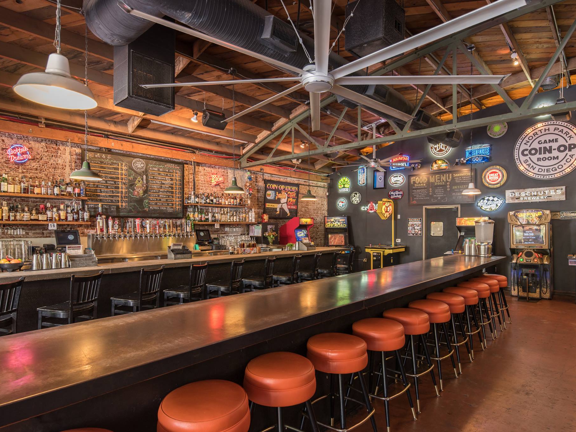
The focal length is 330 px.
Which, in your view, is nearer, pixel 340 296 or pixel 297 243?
pixel 340 296

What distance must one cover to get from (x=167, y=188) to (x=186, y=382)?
6450 mm

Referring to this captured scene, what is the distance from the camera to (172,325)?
1.74 meters

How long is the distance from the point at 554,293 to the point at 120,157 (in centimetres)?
964

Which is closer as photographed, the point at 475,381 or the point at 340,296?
the point at 340,296

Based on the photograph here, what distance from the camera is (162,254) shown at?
6815 millimetres

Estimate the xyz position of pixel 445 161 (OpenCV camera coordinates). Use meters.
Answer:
(4.21, -1.45, 8.80)

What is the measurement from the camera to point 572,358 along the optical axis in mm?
3710

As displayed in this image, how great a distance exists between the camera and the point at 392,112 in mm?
3882

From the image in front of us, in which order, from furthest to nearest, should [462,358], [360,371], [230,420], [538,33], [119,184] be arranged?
[119,184], [538,33], [462,358], [360,371], [230,420]

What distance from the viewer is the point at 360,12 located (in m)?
3.69

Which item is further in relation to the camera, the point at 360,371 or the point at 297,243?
the point at 297,243

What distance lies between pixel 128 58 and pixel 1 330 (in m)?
3.01

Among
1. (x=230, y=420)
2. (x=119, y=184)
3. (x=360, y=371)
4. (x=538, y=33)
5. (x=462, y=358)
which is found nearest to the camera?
(x=230, y=420)

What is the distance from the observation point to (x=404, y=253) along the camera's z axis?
9.50m

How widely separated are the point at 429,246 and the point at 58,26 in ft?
29.4

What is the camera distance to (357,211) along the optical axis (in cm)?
1076

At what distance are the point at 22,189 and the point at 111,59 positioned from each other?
2844 mm

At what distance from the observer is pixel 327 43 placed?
2.28 meters

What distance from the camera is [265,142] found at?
8.22 meters

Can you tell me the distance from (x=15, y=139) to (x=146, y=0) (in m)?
4.84

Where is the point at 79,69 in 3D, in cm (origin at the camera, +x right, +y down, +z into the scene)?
(-281, -198, 455)

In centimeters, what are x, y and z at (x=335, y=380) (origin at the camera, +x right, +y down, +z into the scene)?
(36, 123, 249)
